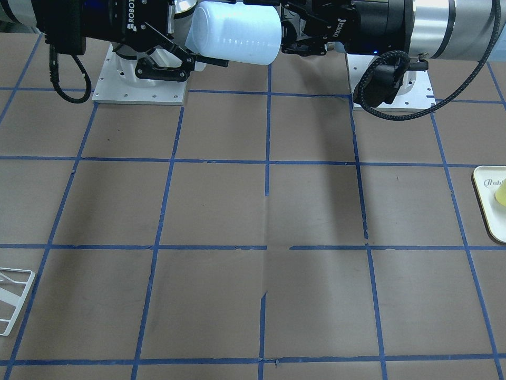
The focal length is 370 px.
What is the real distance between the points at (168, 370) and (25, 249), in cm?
43.6
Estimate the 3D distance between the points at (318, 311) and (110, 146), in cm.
68.0
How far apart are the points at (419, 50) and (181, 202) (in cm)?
66.2
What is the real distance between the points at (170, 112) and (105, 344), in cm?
61.4
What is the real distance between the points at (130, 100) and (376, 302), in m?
0.851
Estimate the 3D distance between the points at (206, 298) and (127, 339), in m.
0.170
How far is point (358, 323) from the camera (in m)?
0.776
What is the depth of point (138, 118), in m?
1.024
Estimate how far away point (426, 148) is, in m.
1.018
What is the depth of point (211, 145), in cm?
99.0
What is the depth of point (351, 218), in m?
0.901
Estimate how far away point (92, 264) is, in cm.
81.2
